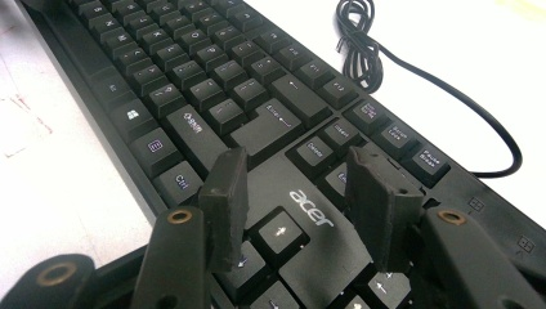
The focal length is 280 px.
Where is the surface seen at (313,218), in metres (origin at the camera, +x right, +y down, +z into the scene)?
(0.018, 0.028, 0.120)

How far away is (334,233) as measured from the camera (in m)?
0.12

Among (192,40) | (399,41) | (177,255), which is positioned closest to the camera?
(177,255)

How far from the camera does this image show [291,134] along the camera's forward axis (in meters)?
0.14

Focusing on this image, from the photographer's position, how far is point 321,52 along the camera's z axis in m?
0.21

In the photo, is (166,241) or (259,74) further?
(259,74)

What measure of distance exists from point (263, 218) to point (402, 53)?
0.598ft

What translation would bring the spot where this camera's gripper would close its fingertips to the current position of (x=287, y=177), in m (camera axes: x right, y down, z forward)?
(-0.002, 0.004, 0.018)

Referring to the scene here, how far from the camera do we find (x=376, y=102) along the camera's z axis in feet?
0.51

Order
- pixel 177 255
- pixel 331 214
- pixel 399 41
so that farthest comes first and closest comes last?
pixel 399 41
pixel 331 214
pixel 177 255

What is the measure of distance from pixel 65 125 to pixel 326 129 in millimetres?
145

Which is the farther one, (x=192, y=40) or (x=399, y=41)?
(x=399, y=41)

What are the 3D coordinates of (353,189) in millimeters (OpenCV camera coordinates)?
(26, 12, 90)

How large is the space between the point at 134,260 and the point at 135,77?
0.12m

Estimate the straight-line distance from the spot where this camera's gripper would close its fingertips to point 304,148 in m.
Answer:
0.02

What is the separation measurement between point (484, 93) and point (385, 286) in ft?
0.57

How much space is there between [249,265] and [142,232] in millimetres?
55

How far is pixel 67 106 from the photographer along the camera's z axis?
16.5cm

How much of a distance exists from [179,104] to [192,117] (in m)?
0.01

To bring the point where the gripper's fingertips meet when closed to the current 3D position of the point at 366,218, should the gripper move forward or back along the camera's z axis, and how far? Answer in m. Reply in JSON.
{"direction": "back", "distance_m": 0.031}

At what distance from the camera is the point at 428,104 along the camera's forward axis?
0.19 m

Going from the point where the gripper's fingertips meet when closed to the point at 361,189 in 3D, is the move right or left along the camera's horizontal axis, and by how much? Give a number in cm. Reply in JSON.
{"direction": "right", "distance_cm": 1.8}

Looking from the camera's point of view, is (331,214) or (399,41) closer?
(331,214)

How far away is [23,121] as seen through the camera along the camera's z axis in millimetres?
157

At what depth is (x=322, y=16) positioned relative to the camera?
0.789ft

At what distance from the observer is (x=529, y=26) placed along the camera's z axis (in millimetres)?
260

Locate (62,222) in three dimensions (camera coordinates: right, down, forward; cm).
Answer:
(-9.6, 3.1, 12.7)
